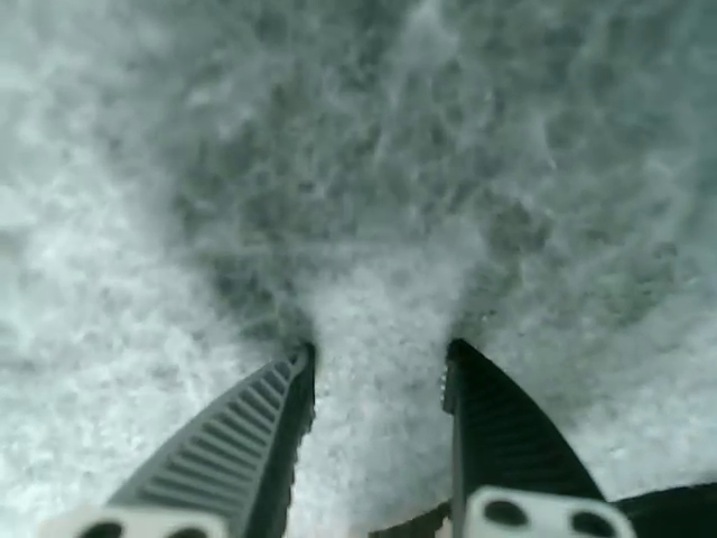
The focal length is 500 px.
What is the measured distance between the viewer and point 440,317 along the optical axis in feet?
0.416

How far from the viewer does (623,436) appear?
175 mm

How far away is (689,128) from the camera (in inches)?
4.21

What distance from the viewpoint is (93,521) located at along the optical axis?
0.072 m

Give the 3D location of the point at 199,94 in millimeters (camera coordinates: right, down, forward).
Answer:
(-28, -32, 92)

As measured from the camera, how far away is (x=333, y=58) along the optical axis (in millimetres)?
94

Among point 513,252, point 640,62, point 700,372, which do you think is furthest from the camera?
point 700,372

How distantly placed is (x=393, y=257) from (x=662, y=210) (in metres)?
0.064

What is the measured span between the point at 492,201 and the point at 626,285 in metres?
0.047

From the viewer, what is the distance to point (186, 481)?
83 mm

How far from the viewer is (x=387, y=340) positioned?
129 millimetres

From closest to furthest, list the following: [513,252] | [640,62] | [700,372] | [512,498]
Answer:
[512,498]
[640,62]
[513,252]
[700,372]

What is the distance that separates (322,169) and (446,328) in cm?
5.3

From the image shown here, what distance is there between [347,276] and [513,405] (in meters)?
0.045

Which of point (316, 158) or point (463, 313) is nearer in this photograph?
point (316, 158)

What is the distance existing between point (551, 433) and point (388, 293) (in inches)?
1.82

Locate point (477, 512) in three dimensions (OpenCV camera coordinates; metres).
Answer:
(0.018, 0.036, 0.075)

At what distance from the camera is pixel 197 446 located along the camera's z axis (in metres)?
0.091

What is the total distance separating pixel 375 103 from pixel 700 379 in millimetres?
136

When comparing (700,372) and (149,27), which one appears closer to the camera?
(149,27)

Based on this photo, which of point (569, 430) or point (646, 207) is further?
point (569, 430)

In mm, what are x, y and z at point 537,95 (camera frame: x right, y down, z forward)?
(36, -35, 102)

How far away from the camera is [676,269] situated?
0.426 feet
